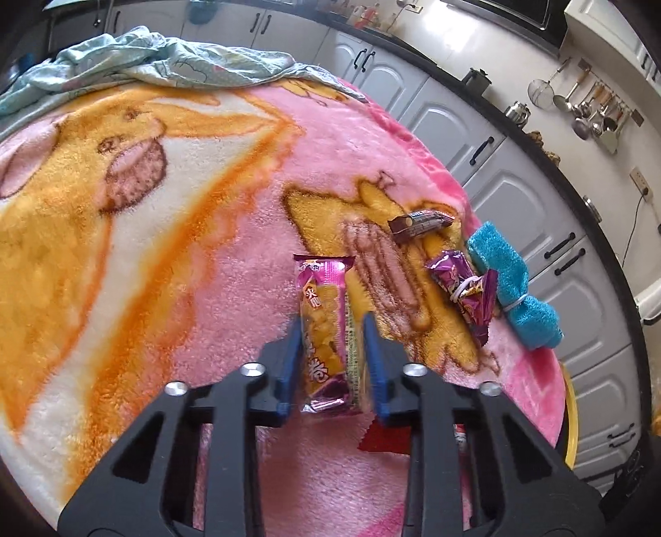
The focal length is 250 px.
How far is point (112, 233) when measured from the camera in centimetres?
9.9

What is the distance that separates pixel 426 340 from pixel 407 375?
0.085 m

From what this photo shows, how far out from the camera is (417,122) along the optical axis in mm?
842

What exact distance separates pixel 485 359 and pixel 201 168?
0.258 metres

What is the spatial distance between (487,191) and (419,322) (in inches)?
29.58

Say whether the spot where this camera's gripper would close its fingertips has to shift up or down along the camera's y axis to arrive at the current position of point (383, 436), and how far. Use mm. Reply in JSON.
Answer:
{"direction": "down", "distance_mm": 46}

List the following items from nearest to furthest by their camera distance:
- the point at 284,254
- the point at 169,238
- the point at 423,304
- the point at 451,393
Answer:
the point at 451,393, the point at 169,238, the point at 284,254, the point at 423,304

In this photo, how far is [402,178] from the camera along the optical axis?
271 mm

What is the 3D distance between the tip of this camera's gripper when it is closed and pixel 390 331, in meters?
0.038

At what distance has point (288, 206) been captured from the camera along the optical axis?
6.51 inches

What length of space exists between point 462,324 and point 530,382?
0.129 m

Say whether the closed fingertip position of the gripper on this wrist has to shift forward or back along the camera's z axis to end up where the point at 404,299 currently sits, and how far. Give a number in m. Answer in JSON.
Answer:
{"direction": "forward", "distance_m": 0.034}

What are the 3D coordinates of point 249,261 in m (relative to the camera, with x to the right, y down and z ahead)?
(-0.043, -0.001, 0.130)

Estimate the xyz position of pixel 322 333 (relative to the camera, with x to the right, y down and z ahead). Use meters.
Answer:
(-0.004, 0.031, 0.109)

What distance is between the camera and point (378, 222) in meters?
0.199

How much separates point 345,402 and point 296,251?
0.087m

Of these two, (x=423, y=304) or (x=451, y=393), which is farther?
(x=423, y=304)

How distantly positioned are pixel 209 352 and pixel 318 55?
1689mm

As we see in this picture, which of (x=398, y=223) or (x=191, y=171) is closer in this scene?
(x=191, y=171)

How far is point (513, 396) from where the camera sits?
6.26 inches

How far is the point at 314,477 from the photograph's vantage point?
0.081 metres

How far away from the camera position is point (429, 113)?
788 mm

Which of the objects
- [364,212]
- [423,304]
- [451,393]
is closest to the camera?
[451,393]

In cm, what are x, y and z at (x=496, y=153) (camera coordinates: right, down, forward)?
(53.1, -35.1, 63.1)

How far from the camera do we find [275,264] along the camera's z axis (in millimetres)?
136

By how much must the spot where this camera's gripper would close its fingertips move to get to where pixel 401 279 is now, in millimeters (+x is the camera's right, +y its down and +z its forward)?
(50, -23, 44)

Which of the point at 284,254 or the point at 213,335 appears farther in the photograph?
the point at 284,254
